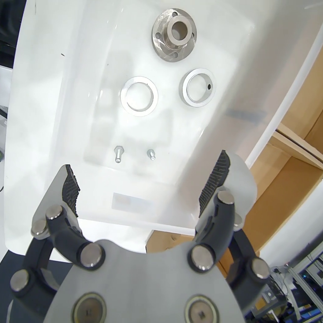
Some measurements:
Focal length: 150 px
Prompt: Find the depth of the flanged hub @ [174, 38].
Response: Estimated at 6.2 in.

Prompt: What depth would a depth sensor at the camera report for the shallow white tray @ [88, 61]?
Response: Its depth is about 6.6 in.

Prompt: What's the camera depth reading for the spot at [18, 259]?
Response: It's about 26.2 in away.

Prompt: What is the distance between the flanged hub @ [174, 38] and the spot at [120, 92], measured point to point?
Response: It's about 3.6 in.

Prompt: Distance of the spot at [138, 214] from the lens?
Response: The depth is 7.4 in.

